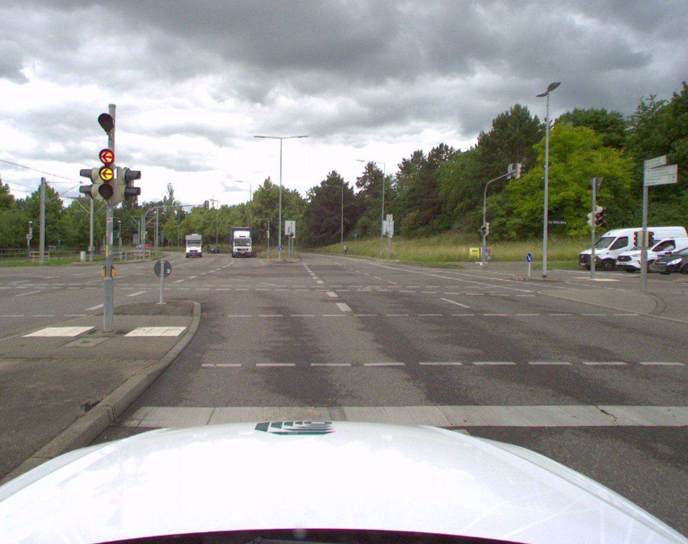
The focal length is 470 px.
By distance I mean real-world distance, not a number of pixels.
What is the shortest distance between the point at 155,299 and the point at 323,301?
4679mm

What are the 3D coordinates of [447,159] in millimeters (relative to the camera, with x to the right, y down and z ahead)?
(14547, -16319, 70468)

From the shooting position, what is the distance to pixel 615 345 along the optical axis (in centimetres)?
762

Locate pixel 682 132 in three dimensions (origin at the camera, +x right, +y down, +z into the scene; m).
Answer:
(33.17, -13.79, 50.70)

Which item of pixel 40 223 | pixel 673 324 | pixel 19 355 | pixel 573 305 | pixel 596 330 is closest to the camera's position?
pixel 19 355

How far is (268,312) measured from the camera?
34.5 feet

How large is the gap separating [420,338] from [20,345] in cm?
617

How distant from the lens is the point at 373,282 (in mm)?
19361

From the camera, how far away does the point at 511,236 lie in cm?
5021

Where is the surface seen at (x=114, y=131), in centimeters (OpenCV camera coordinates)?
(-403, -241, 768)

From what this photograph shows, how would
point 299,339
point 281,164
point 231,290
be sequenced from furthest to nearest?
point 281,164 → point 231,290 → point 299,339

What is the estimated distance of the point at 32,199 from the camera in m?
63.5

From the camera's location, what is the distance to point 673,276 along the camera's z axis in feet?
71.5

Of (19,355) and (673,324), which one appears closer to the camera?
(19,355)

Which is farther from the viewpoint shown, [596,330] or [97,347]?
[596,330]

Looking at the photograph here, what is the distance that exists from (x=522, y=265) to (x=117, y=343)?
32395 mm

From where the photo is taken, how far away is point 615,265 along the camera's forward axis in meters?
30.8

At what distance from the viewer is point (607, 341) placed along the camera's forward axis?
7.91 meters

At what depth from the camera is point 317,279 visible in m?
21.4

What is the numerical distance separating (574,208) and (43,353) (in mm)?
50309

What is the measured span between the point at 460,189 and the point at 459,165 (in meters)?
4.06

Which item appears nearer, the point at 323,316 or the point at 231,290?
the point at 323,316

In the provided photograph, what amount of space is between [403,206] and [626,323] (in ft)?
236
